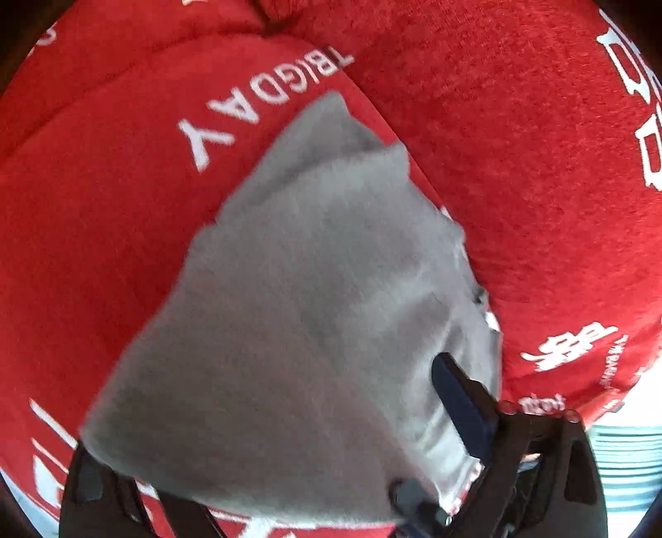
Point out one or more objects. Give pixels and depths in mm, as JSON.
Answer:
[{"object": "red blanket", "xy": [517, 145], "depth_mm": 159}, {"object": "grey cloth", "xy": [306, 298], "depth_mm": 127}]

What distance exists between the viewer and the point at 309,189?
131mm

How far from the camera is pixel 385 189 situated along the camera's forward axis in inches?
6.76

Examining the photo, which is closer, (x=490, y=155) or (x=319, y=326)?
(x=319, y=326)

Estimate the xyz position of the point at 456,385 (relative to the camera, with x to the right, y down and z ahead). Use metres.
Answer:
(0.049, 0.041, 0.086)

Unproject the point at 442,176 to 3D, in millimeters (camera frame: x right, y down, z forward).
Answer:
(117, -111, 237)

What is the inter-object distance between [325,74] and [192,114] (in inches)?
5.55

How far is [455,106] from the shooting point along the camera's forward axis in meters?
0.166

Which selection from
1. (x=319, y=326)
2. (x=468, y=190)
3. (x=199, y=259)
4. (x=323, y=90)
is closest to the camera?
(x=199, y=259)

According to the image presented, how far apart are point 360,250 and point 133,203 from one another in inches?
5.01

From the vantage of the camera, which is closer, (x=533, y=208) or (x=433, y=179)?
(x=533, y=208)

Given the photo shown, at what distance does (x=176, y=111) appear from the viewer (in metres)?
0.104

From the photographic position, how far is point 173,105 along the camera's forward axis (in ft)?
0.340

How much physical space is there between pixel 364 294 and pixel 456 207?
0.623 ft

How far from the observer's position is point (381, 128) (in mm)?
211

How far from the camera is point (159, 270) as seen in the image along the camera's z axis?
0.094 meters

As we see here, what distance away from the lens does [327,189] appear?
0.138 metres

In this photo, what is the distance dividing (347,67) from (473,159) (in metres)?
0.156
